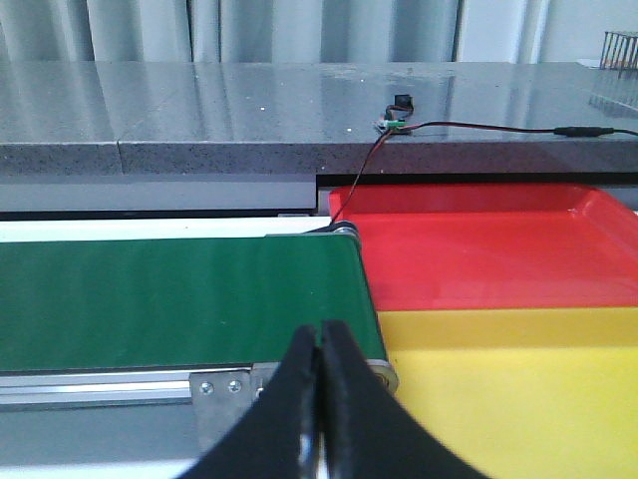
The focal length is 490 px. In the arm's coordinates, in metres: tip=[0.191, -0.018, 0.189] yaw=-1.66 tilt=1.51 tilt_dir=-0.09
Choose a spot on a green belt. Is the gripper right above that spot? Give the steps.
Green belt: pixel (179, 298)
Where the gripper would land: below the image
Gap right in the image ~ -0.098 m
Gap up in the image ~ 0.185 m
Image right, in the arm's axes = (cos(yaw), sin(yaw)) = (cos(-1.66), sin(-1.66)) = (-0.089, -0.996)
Image up, in the arm's axes = (-sin(yaw), cos(yaw)) = (0.996, -0.089)
Move = gap right * image right + gap up * image up = -0.098 * (-0.089, -0.996) + 0.185 * (0.996, -0.089) = (0.193, 0.081) m
Goal = tip + move = (0.191, -0.018) + (0.193, 0.081) = (0.384, 0.063) m
Distance to move = sqrt(0.193**2 + 0.081**2) = 0.209 m
Lined up (within 0.02 m)? 0.209 >= 0.02, so no
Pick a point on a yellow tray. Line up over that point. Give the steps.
Yellow tray: pixel (518, 390)
Where the gripper would land: below the image
Gap right in the image ~ 0.132 m
Gap up in the image ~ 0.175 m
Image right, in the arm's axes = (cos(yaw), sin(yaw)) = (cos(-1.66), sin(-1.66)) = (-0.089, -0.996)
Image up, in the arm's axes = (-sin(yaw), cos(yaw)) = (0.996, -0.089)
Move = gap right * image right + gap up * image up = 0.132 * (-0.089, -0.996) + 0.175 * (0.996, -0.089) = (0.163, -0.147) m
Goal = tip + move = (0.191, -0.018) + (0.163, -0.147) = (0.354, -0.165) m
Distance to move = sqrt(0.163**2 + (-0.147)**2) = 0.219 m
Lined up before moving (within 0.02 m)? 0.219 >= 0.02, so no
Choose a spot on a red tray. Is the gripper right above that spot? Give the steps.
Red tray: pixel (478, 255)
Where the gripper would land: below the image
Gap right in the image ~ 0.160 m
Gap up in the image ~ 0.368 m
Image right, in the arm's axes = (cos(yaw), sin(yaw)) = (cos(-1.66), sin(-1.66)) = (-0.089, -0.996)
Image up, in the arm's axes = (-sin(yaw), cos(yaw)) = (0.996, -0.089)
Move = gap right * image right + gap up * image up = 0.160 * (-0.089, -0.996) + 0.368 * (0.996, -0.089) = (0.352, -0.192) m
Goal = tip + move = (0.191, -0.018) + (0.352, -0.192) = (0.543, -0.210) m
Distance to move = sqrt(0.352**2 + (-0.192)**2) = 0.401 m
Lined up (within 0.02 m)? 0.401 >= 0.02, so no
